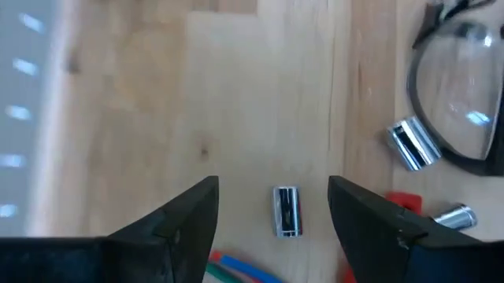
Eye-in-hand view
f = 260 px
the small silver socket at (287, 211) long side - 2.8 centimetres.
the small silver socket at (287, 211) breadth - 1.5 centimetres.
